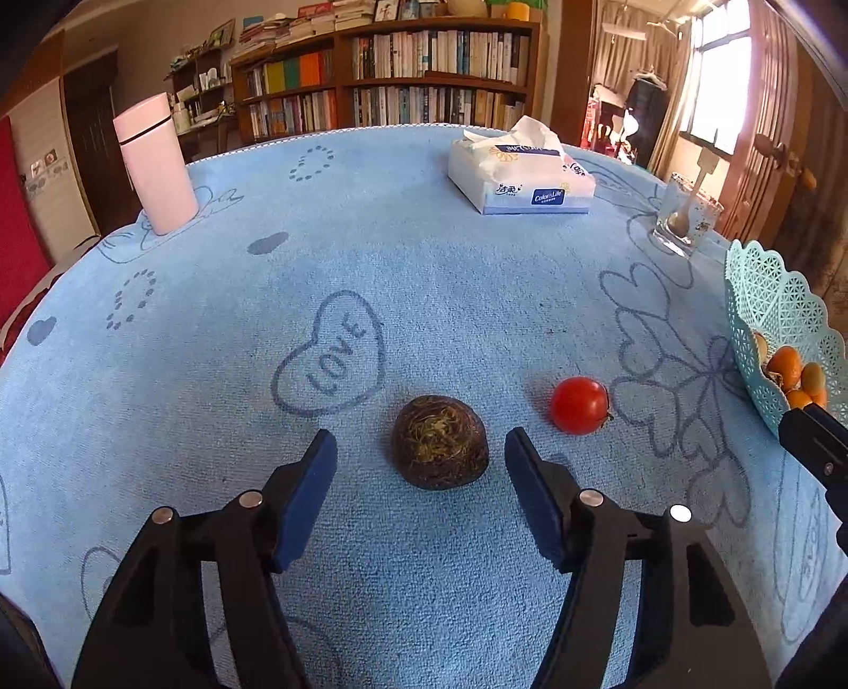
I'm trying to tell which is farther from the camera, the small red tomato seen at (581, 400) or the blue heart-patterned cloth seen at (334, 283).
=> The blue heart-patterned cloth is further away.
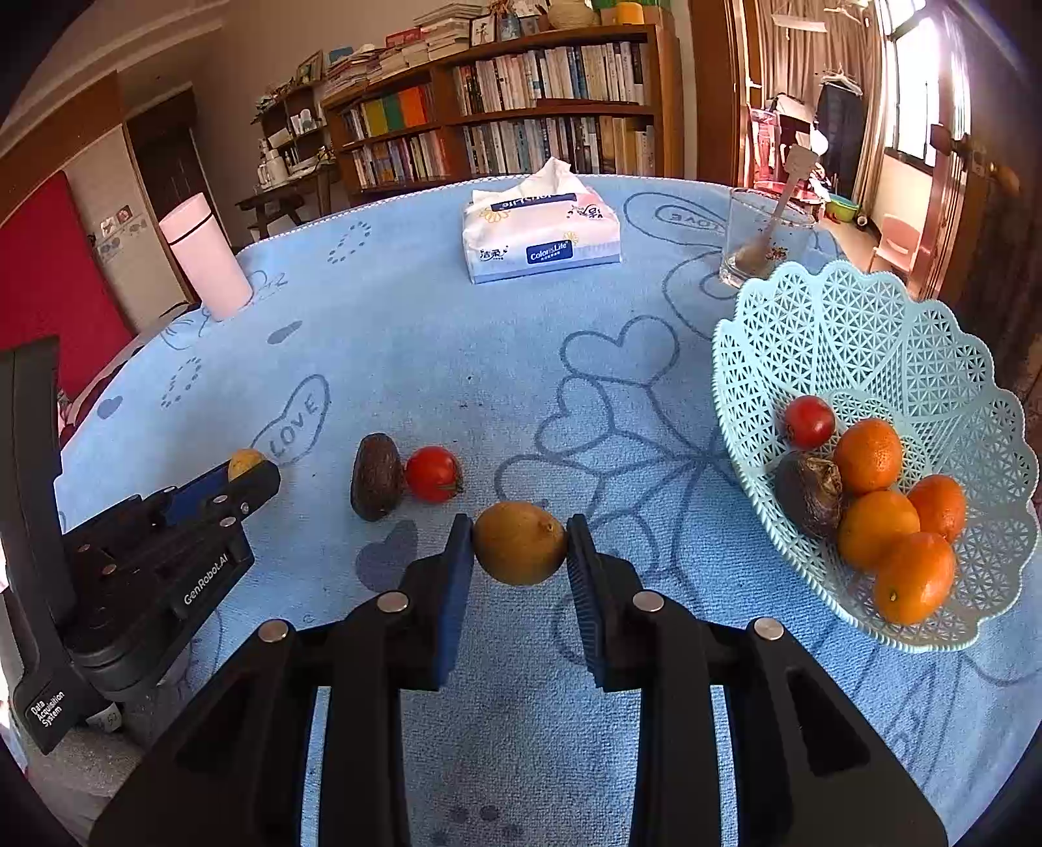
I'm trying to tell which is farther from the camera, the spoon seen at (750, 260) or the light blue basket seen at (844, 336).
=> The spoon is further away.
